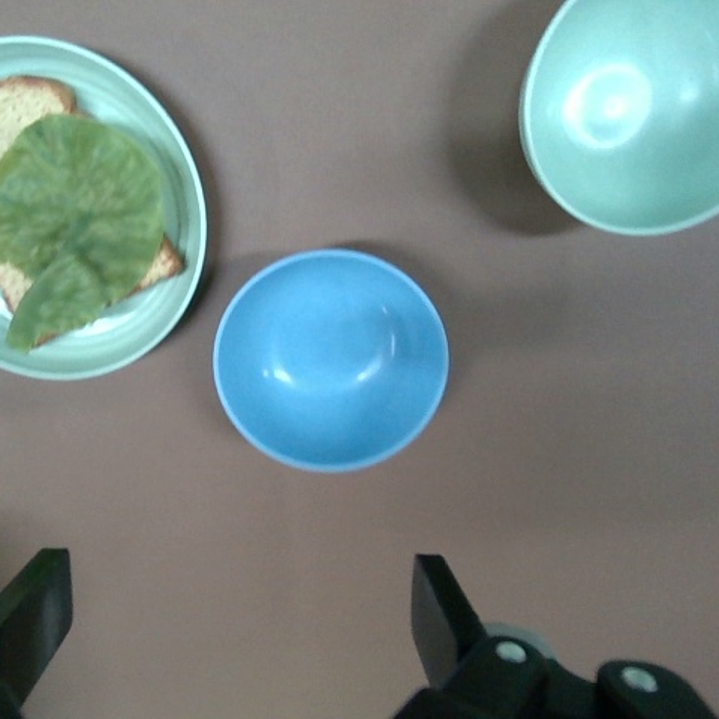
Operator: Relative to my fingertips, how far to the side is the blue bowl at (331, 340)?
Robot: 44 millimeters to the right, approximately.
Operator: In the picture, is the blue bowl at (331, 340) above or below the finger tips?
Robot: In the picture, the blue bowl at (331, 340) is above the finger tips.
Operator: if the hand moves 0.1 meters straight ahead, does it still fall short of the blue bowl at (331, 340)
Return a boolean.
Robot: true
